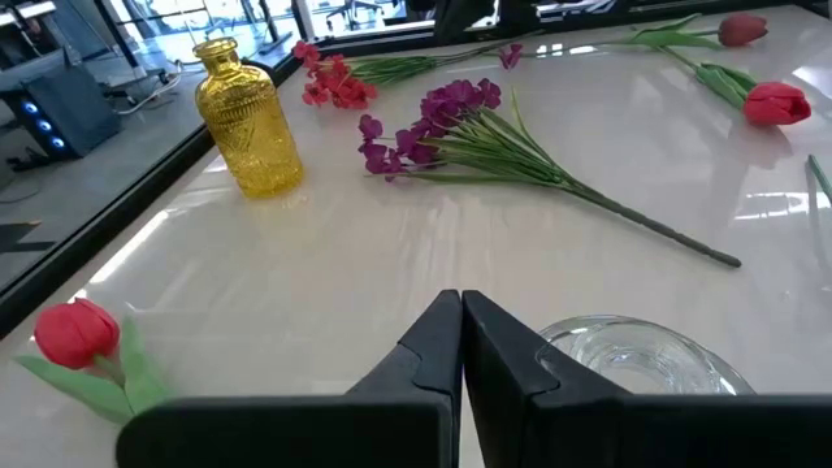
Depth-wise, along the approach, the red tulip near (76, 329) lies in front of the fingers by 12 centimetres.
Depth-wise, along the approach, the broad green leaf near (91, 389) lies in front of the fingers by 9 centimetres.
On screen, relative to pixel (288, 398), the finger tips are higher.
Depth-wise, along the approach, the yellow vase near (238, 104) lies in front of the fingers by 26 centimetres.
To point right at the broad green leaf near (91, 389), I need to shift 19 centimetres to the left and 10 centimetres down.
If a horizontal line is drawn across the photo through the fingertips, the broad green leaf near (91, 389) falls below it.
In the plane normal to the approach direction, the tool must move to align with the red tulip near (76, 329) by 21 centimetres to the left and 8 centimetres down.
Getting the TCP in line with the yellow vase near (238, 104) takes 16 centimetres to the left and 4 centimetres up.
